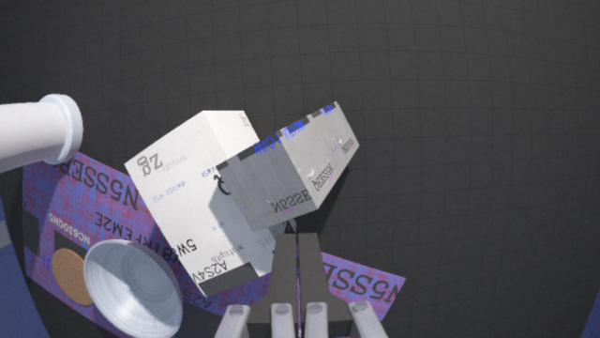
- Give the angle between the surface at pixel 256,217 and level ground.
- 19 deg.
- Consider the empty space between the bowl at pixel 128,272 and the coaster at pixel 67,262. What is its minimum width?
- 6.5 cm.
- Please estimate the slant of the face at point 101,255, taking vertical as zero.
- 30 deg.
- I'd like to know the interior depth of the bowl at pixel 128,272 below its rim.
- 5.5 cm.
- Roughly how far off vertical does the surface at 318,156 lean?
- 19 deg.
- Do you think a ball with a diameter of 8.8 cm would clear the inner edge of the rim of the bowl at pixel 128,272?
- Yes.
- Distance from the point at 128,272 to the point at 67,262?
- 12.5 cm.
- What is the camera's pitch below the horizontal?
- 79 deg.
